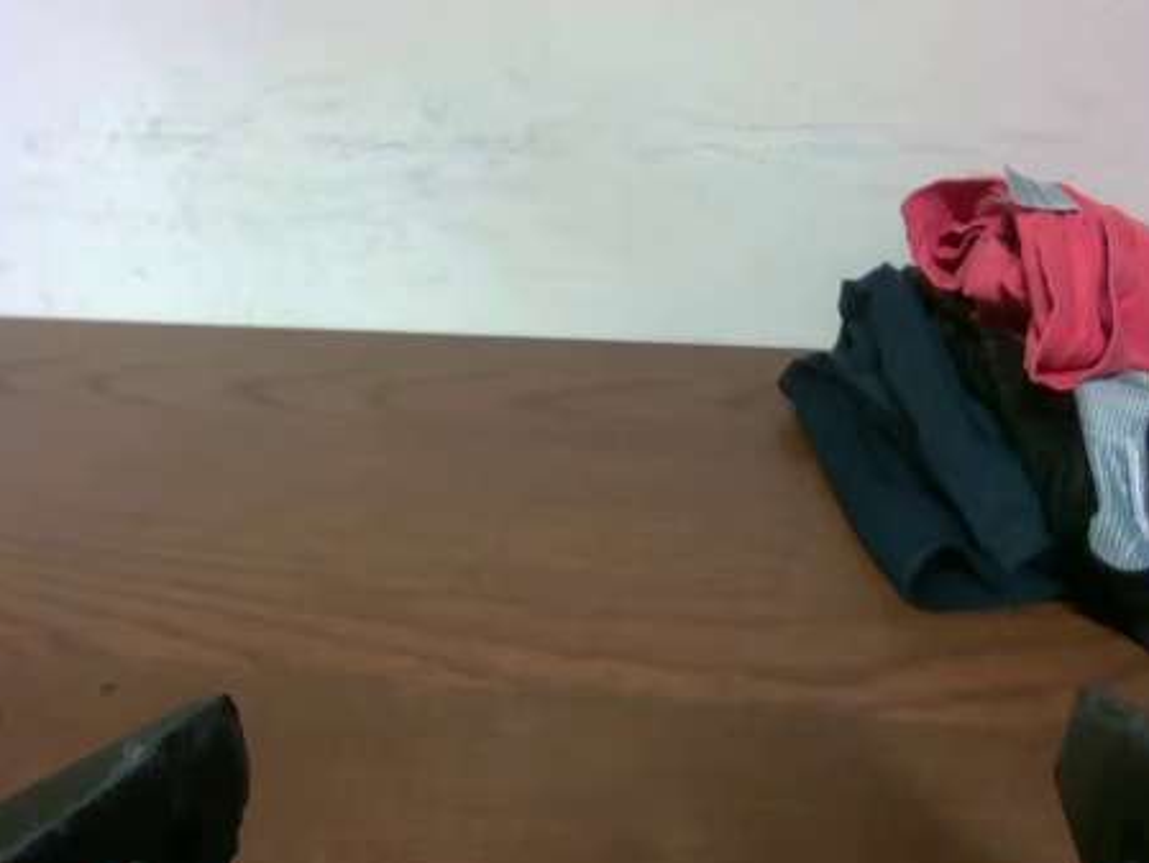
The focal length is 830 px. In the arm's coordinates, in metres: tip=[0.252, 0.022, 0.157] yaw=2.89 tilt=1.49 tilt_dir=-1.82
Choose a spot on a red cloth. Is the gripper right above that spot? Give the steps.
Red cloth: at (1127, 295)
Spot straight below the gripper: below the picture
Error right in the picture: about 0.218 m
Error up in the picture: about 0.305 m
Picture right, in the arm's axes = (cos(yaw), sin(yaw)) = (cos(2.89), sin(2.89)) = (-0.969, 0.249)
Picture up, in the arm's axes = (-sin(yaw), cos(yaw)) = (-0.249, -0.969)
Move = error right * picture right + error up * picture up = 0.218 * (-0.969, 0.249) + 0.305 * (-0.249, -0.969) = (-0.287, -0.241) m
Goal = tip + move = (0.252, 0.022) + (-0.287, -0.241) = (-0.035, -0.219) m
Distance to move = sqrt((-0.287)^2 + (-0.241)^2) = 0.375 m
Lined up (within 0.02 m)? 0.375 >= 0.02, so no
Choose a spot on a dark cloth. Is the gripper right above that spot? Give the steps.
Dark cloth: at (922, 469)
Spot straight below the gripper: below the picture
Error right in the picture: about 0.127 m
Error up in the picture: about 0.284 m
Picture right, in the arm's axes = (cos(yaw), sin(yaw)) = (cos(2.89), sin(2.89)) = (-0.969, 0.249)
Picture up, in the arm's axes = (-sin(yaw), cos(yaw)) = (-0.249, -0.969)
Move = error right * picture right + error up * picture up = 0.127 * (-0.969, 0.249) + 0.284 * (-0.249, -0.969) = (-0.194, -0.244) m
Goal = tip + move = (0.252, 0.022) + (-0.194, -0.244) = (0.058, -0.222) m
Distance to move = sqrt((-0.194)^2 + (-0.244)^2) = 0.312 m
Lined up (within 0.02 m)? 0.312 >= 0.02, so no
